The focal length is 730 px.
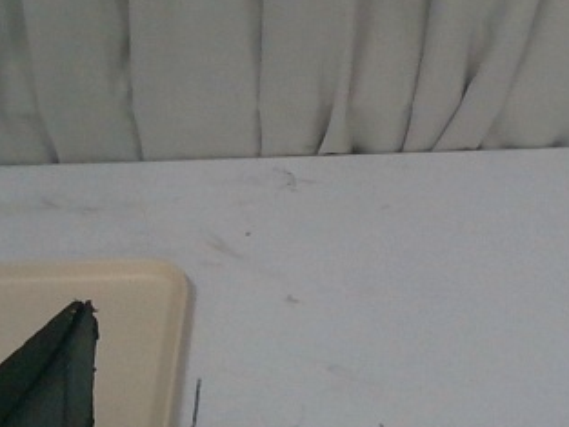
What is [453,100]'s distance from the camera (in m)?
0.573

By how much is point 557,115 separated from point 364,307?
0.258 m

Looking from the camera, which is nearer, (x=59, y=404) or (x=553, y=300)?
(x=59, y=404)

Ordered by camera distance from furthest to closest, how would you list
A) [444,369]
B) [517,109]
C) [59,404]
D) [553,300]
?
[517,109] > [553,300] > [444,369] > [59,404]

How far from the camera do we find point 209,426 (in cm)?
40.3

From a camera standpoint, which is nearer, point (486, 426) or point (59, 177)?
point (486, 426)

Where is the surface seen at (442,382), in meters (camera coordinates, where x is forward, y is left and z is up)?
(0.423, -0.091, -0.096)

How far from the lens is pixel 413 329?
1.497ft

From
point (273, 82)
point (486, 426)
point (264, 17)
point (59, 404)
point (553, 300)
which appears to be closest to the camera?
point (59, 404)

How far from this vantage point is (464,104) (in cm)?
57.6

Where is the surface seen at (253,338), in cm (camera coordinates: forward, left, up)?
(45.4, 1.9, -7.6)

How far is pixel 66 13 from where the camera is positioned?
19.90 inches

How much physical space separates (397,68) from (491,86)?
3.02 inches

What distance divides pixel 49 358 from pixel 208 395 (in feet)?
1.132

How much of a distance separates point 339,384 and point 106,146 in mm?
296

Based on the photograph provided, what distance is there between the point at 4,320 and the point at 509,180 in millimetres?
392

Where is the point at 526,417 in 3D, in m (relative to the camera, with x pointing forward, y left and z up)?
(0.401, -0.132, -0.110)

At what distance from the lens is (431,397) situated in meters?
0.415

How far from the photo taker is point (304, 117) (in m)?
0.583

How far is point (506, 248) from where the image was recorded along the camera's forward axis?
1.697ft

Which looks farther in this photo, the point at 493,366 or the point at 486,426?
the point at 493,366

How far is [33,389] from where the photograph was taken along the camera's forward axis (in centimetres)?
8.2

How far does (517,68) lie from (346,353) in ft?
0.889
